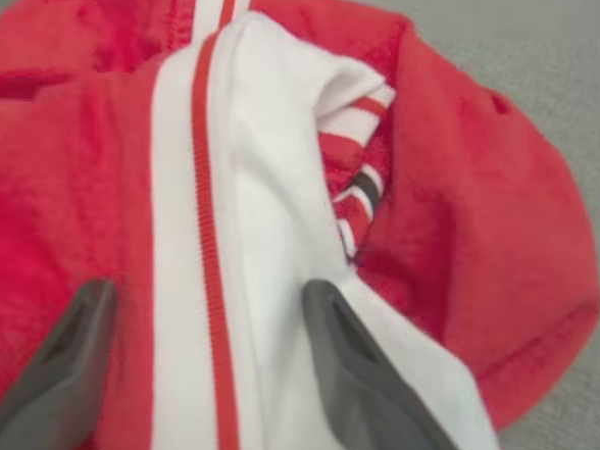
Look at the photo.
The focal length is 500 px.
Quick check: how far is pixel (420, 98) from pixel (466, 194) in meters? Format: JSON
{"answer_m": 0.037}
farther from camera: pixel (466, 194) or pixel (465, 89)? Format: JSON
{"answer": "pixel (465, 89)"}
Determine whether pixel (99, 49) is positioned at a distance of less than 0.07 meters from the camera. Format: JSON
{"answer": false}
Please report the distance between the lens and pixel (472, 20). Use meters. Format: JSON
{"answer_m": 0.285}
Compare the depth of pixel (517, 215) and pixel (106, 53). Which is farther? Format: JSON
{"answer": "pixel (106, 53)"}
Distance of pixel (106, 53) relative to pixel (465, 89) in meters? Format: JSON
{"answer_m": 0.115}
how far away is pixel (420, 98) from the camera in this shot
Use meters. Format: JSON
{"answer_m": 0.153}
